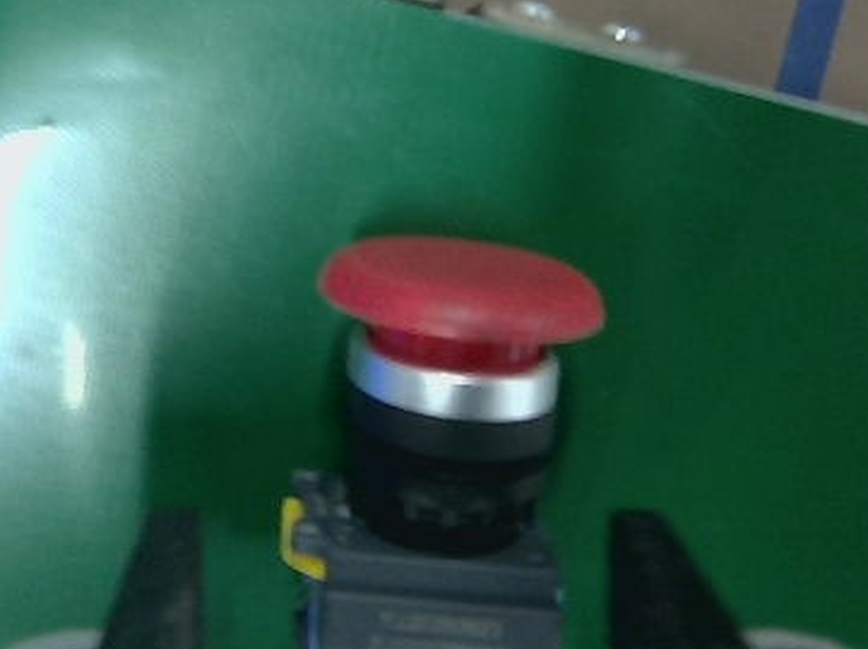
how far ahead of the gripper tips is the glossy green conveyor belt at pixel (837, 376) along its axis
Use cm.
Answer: 2.4cm forward.
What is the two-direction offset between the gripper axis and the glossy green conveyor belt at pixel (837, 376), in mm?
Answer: To line the gripper up with the glossy green conveyor belt at pixel (837, 376) in its own frame, it should move 70mm right and 21mm up.
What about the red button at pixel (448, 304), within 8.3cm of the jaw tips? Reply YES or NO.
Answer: YES
